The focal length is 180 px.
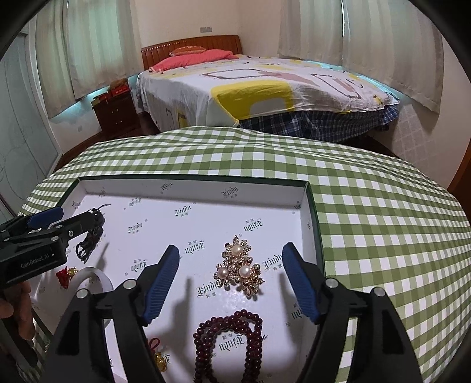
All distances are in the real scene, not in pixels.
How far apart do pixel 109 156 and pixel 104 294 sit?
33.1cm

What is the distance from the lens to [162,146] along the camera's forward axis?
29.9cm

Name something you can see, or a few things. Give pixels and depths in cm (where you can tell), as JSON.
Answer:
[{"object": "dark red bead bracelet", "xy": [230, 338]}, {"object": "gourd pendant", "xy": [90, 235], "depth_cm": 16.6}]

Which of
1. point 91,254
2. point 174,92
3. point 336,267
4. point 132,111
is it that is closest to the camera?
point 336,267

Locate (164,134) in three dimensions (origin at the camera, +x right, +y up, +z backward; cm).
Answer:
(-13.7, 14.1, -34.0)

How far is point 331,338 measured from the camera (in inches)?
1.63

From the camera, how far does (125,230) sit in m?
0.180

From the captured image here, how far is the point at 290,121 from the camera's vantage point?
1.410ft

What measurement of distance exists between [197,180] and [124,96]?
6.502ft

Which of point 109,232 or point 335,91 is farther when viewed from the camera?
point 335,91

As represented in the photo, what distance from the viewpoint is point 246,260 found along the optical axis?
0.130 metres

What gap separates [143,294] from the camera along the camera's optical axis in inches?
2.67

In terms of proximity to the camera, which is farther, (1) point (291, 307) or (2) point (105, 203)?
(2) point (105, 203)

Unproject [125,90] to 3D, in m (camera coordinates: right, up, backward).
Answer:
(-1.110, 1.195, -1.415)

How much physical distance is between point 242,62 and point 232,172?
1.131 metres

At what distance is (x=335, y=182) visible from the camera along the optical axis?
203mm

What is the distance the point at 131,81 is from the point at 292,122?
212.2 centimetres

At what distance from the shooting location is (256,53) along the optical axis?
1.759 metres
